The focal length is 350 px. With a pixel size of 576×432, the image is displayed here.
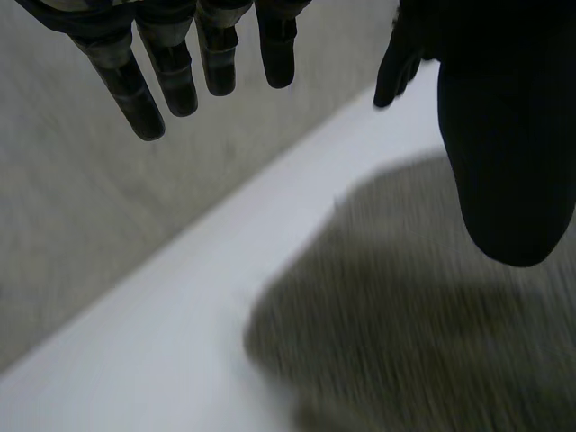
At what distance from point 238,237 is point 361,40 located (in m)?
0.624

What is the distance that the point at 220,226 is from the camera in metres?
0.528

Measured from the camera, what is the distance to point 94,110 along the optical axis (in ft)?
1.824

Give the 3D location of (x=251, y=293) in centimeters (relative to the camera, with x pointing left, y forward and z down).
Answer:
(3.3, 31.4, 6.6)

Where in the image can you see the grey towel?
(405, 325)

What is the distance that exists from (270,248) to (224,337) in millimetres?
111

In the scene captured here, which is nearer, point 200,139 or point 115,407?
point 115,407

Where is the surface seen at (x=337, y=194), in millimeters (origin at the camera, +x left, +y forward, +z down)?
(-53, 390, -27)

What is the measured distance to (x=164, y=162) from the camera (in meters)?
0.618

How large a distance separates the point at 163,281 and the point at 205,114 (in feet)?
1.089

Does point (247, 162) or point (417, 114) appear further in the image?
point (247, 162)

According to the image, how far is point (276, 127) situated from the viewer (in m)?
0.727

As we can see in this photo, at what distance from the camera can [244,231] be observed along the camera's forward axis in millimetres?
447

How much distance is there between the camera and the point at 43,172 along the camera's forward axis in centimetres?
52.9

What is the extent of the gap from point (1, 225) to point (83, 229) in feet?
0.340

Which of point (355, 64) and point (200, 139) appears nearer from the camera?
point (200, 139)

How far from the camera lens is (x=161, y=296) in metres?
0.419

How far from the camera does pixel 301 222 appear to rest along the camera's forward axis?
1.247ft
